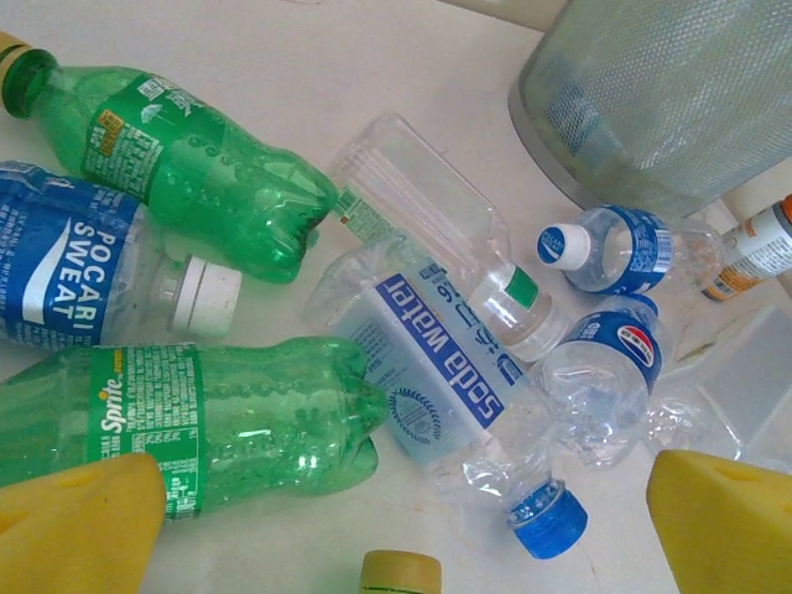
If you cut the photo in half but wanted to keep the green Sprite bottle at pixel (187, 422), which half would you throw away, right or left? right
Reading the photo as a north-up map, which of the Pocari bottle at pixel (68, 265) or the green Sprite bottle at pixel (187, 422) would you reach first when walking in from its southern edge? the green Sprite bottle
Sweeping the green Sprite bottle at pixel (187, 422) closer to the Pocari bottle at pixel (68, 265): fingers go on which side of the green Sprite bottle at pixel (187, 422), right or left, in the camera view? right
